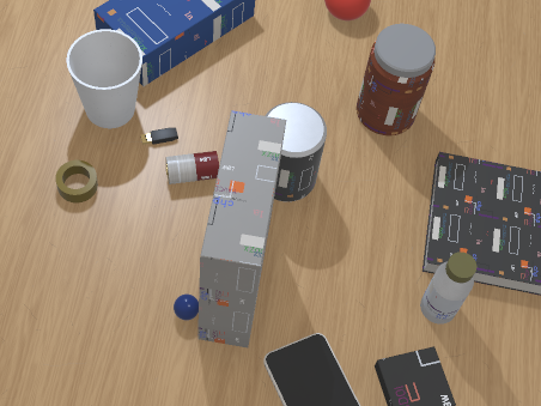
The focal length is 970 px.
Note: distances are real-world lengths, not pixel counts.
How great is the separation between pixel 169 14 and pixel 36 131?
21.9 cm

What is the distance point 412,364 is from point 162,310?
0.925 feet

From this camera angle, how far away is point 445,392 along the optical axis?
41.23 inches

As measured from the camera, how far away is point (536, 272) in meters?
1.121

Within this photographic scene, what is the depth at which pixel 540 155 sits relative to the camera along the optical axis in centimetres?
123.0

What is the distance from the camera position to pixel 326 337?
109.0 cm

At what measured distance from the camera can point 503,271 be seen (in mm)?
1119

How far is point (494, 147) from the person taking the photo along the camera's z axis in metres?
1.230

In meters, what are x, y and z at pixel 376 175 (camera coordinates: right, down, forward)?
(0.130, -0.034, 1.197)

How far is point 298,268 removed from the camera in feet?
3.701

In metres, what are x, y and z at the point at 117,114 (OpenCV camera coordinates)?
(-0.184, -0.107, 1.171)

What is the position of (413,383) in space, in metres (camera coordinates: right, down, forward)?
(0.153, 0.194, 1.049)

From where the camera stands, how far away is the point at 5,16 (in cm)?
127.3

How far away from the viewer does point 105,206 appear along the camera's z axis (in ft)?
3.767
